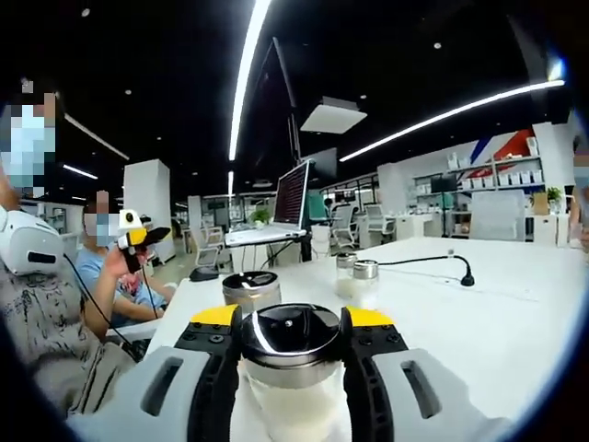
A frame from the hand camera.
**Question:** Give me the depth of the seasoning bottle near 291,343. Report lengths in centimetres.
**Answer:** 8.3 centimetres.

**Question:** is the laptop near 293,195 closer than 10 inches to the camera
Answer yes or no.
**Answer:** No.

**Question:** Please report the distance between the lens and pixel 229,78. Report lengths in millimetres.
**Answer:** 2141 millimetres.

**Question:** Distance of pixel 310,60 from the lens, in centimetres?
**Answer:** 197.6 centimetres.

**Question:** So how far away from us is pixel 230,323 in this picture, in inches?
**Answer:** 3.2 inches.

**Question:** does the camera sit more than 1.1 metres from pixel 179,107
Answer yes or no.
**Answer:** Yes.

